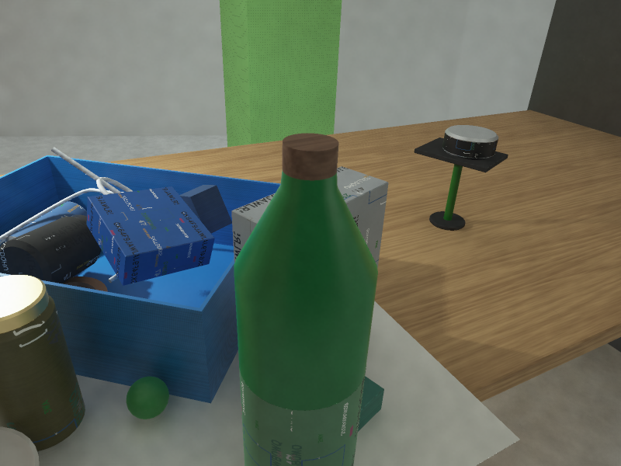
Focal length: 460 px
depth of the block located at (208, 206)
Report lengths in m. 0.605
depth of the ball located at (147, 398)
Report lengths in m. 0.436
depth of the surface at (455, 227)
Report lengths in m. 0.817
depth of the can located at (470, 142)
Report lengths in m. 0.729
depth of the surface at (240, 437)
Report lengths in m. 0.442
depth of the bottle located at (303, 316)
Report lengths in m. 0.248
